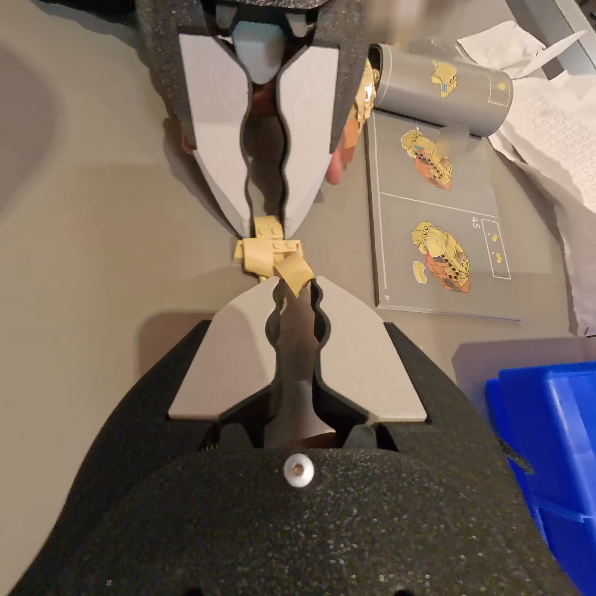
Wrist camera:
1. Tell me the distance between the camera and the spot at pixel <578, 67>.
A: 68 cm B: 10 cm C: 19 cm D: 36 cm
D
2. what's the real distance the spot at pixel <48, 218> to the spot at pixel <578, 67>
A: 66 cm B: 137 cm C: 95 cm
A
3. between the spot at pixel <79, 169> and the spot at pixel <440, 111> which is further from camera
A: the spot at pixel <440, 111> B: the spot at pixel <79, 169>
A
4. Say the depth of the spot at pixel <308, 113>.
A: 12 cm B: 21 cm
A
5. Tell me the distance from the viewpoint to the spot at pixel <538, 44>.
A: 17 cm B: 10 cm C: 48 cm D: 29 cm
D
6. Which is the closer of the two, the spot at pixel <320, 73> or the spot at pixel <48, 218>?
A: the spot at pixel <48, 218> B: the spot at pixel <320, 73>
B
7. Measure the straight-line distance from the spot at pixel <440, 111> to the spot at pixel <320, 73>.
A: 48 cm B: 29 cm C: 17 cm
C
